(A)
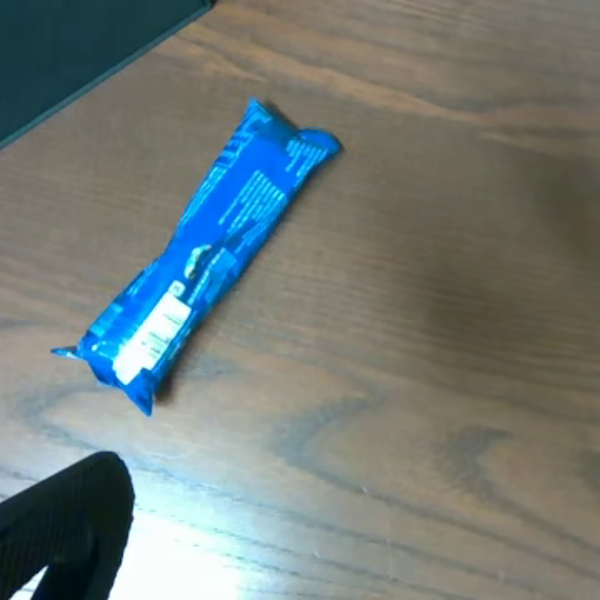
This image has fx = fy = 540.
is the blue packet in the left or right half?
Left
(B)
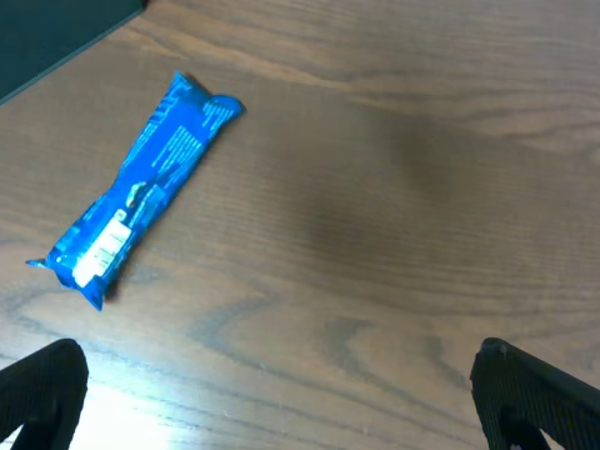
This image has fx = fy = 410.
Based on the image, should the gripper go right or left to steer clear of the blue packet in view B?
Right
